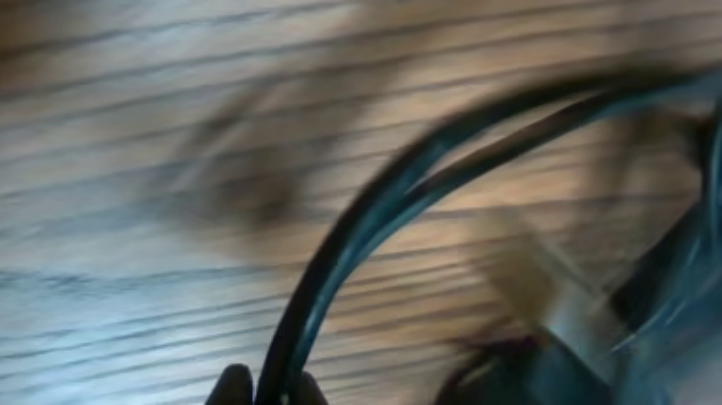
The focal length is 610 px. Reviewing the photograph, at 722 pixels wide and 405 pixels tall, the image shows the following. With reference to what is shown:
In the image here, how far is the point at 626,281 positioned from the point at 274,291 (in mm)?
123

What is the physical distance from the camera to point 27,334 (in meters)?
0.120

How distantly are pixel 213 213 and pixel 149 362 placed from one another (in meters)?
0.039

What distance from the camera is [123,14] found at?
0.104 metres

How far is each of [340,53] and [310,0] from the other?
1.3 centimetres

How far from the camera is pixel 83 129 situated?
0.109 meters

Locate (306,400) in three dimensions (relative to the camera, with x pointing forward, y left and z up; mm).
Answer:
(80, 7, -26)

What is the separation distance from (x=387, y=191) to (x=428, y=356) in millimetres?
58

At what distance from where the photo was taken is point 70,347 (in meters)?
0.126

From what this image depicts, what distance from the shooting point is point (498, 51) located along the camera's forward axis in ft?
0.482

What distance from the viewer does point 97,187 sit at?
115 millimetres

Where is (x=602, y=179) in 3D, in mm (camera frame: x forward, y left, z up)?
(183, -67, 7)

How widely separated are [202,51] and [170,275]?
0.162 ft

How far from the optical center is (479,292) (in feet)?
0.587

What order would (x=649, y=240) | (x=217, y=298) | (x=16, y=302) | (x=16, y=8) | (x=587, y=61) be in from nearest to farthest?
(x=16, y=8)
(x=16, y=302)
(x=217, y=298)
(x=587, y=61)
(x=649, y=240)

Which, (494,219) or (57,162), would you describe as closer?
(57,162)

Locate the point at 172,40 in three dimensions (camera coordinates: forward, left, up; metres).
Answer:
(0.110, 0.035, 0.030)

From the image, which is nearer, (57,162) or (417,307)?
(57,162)

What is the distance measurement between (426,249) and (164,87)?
3.19 inches

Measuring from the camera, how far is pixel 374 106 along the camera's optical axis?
0.450ft

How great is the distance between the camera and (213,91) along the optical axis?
11.8cm

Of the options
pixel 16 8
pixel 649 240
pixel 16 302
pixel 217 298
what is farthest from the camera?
pixel 649 240

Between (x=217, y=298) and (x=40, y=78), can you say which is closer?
(x=40, y=78)
